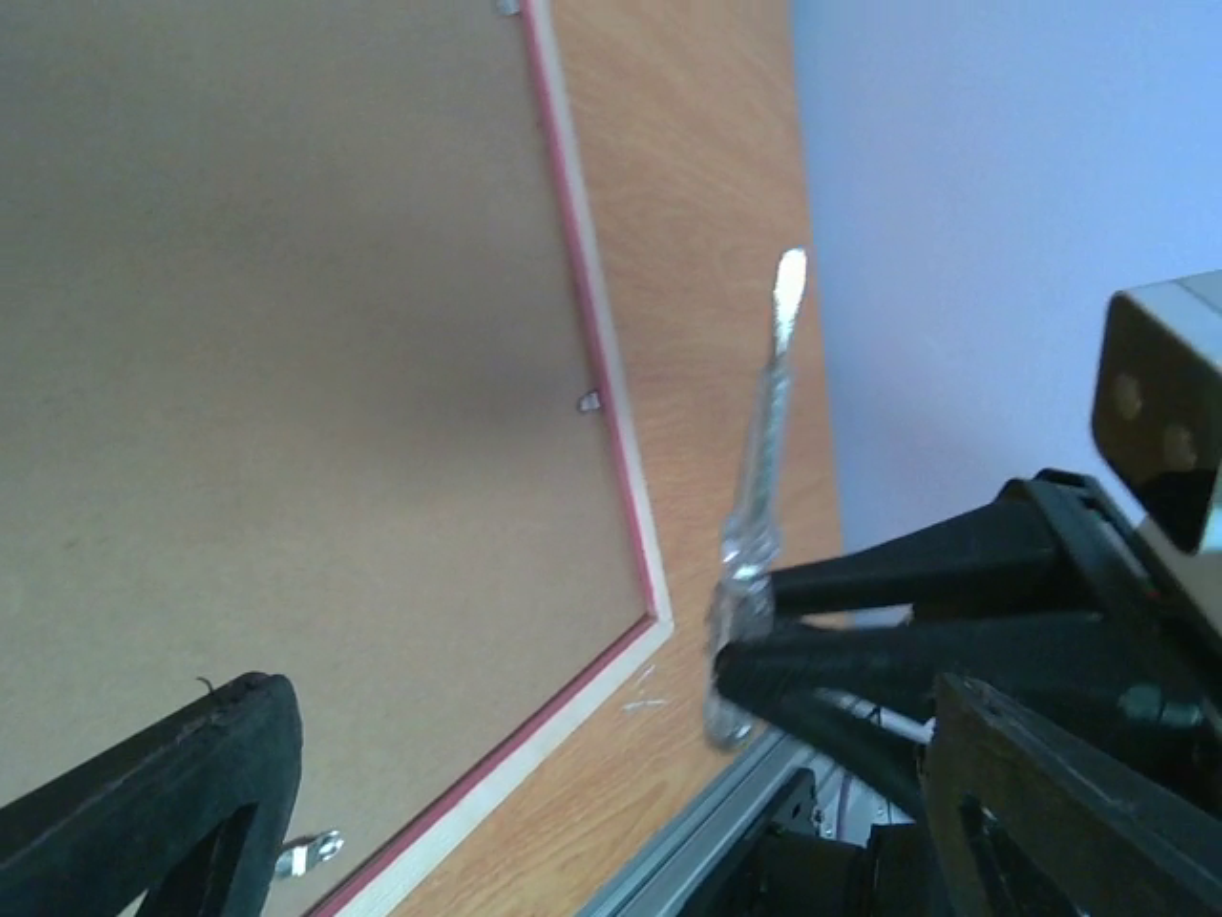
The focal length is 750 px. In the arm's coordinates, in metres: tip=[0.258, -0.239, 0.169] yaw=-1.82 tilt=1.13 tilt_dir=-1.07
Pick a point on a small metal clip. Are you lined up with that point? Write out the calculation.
Small metal clip: at (302, 854)
Going straight down, the gripper lands at: (63, 658)
Offset right in the picture ≈ 0.067 m
Offset up in the picture ≈ -0.058 m
Picture right, in the arm's axes = (cos(yaw), sin(yaw)) = (cos(-1.82), sin(-1.82)) = (-0.247, -0.969)
Picture up, in the arm's axes = (-sin(yaw), cos(yaw)) = (0.969, -0.247)
Move = offset right · picture right + offset up · picture up = 0.067 · (-0.247, -0.969) + (-0.058) · (0.969, -0.247) = (-0.073, -0.051) m
Target = tip + move = (0.258, -0.239) + (-0.073, -0.051) = (0.185, -0.290) m
Distance to move = √((-0.073)² + (-0.051)²) = 0.089 m
Lined up (within 0.02 m)? 0.089 ≥ 0.02, so no
